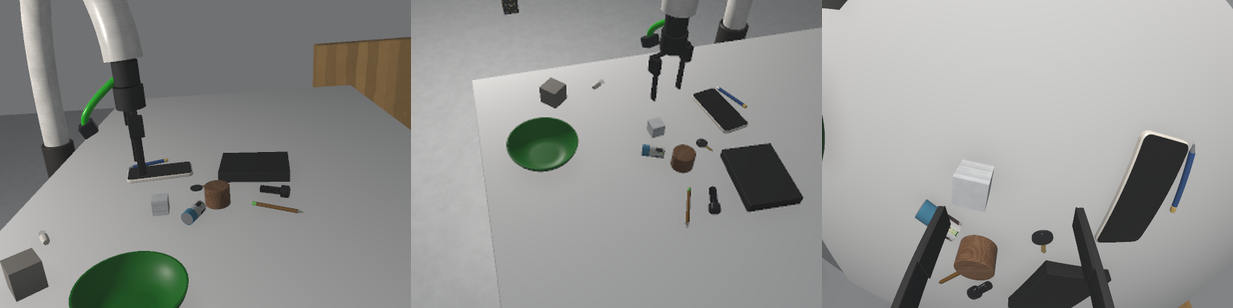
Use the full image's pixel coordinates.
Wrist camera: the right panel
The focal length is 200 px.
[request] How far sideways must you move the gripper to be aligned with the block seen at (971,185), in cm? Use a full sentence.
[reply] Taken left-right from the claw, the block seen at (971,185) is located 3.5 cm left.
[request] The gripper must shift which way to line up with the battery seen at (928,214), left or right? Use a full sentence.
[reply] To bring the tool in line with the battery seen at (928,214), nudge it left.
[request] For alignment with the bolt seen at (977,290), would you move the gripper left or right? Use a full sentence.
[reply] Compared with the jaws, the bolt seen at (977,290) is off to the left.
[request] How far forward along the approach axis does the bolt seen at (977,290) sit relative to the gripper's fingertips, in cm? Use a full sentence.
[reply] In the pointing direction, the distance still to close between the jaws and the bolt seen at (977,290) is 6.6 cm.
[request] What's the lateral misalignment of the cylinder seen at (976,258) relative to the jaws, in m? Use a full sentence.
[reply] The lateral offset of the cylinder seen at (976,258) from the gripper fingertips is 0.047 m left.
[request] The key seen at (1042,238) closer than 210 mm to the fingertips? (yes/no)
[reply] yes
